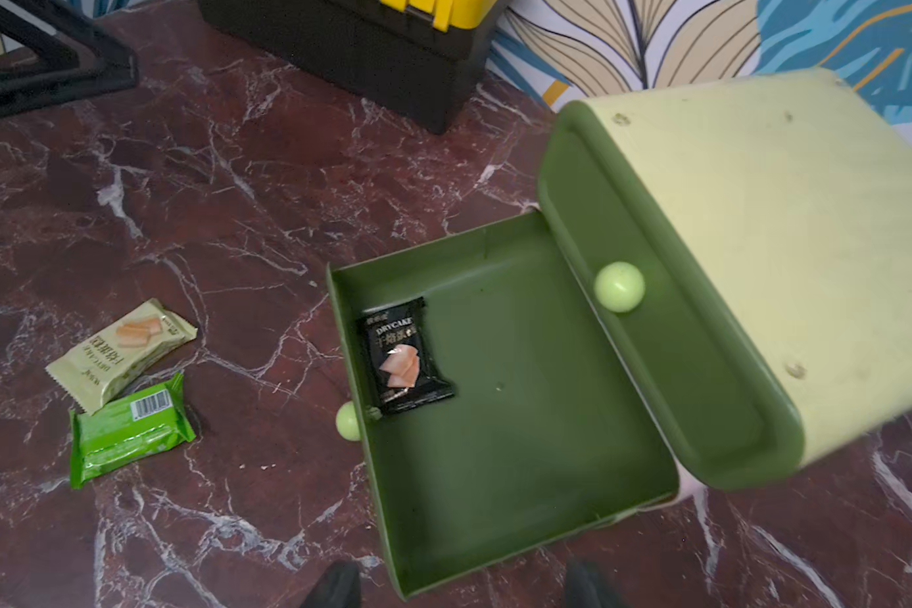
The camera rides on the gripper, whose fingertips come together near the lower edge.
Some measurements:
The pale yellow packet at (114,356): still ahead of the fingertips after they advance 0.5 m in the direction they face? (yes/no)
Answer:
no
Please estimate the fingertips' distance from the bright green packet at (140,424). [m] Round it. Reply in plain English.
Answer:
0.32 m from the fingertips.
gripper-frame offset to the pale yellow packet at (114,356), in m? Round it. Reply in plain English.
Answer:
Shift 0.26 m to the left, 0.08 m down and 0.23 m forward.
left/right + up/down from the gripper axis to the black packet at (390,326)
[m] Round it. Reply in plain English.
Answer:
Aligning the claw with the black packet at (390,326) in the tool frame takes 0.05 m to the left and 0.05 m down.
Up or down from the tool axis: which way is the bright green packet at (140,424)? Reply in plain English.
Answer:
You'd move down.
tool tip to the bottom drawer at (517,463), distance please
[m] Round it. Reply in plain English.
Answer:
My estimate: 0.21 m.
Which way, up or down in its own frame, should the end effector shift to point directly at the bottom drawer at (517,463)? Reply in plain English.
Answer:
To aim directly at the bottom drawer at (517,463), the end effector must shift, in its own frame, down.
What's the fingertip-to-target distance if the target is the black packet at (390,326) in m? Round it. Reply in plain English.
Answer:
About 0.24 m.
